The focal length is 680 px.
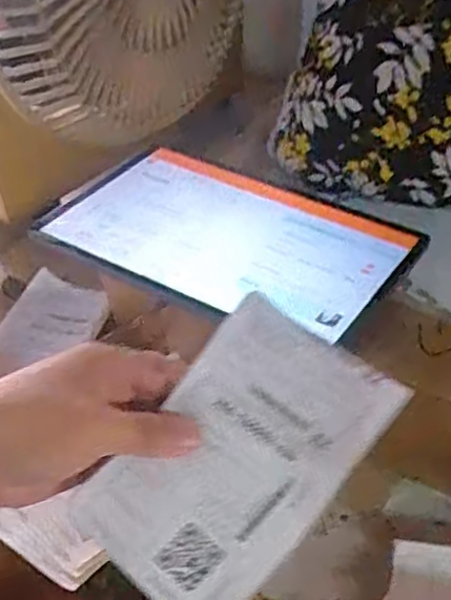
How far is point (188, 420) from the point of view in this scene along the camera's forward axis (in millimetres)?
338

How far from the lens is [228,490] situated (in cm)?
32.0

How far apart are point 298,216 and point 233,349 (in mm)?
194

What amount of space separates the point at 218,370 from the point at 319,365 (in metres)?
0.052

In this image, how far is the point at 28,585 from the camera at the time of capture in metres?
0.765

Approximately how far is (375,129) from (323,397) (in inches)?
11.49

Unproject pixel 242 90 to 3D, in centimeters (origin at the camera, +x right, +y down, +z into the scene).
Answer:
(2.1, -24.2, 85.7)

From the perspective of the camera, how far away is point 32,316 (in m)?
0.586

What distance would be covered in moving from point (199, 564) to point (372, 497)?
0.169 meters

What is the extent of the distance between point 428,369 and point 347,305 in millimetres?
66

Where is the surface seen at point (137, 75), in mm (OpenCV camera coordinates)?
(-84, -211, 697)

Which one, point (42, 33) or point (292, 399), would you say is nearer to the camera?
point (292, 399)

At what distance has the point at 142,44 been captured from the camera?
673 millimetres

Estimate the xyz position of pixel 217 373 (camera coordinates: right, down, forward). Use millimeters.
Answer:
(-4, 39, 346)

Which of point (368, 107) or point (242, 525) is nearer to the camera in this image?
point (242, 525)

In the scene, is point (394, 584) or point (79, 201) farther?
point (79, 201)

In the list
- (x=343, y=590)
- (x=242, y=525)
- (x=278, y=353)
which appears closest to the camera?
(x=242, y=525)

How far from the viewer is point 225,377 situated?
345 millimetres

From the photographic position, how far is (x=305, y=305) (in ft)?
1.460

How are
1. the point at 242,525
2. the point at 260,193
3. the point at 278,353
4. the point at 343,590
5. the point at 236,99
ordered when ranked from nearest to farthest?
the point at 242,525 < the point at 278,353 < the point at 343,590 < the point at 260,193 < the point at 236,99

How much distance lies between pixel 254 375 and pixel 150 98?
0.466m

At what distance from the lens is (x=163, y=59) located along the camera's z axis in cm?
69.9

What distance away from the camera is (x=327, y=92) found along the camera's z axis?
0.562 meters
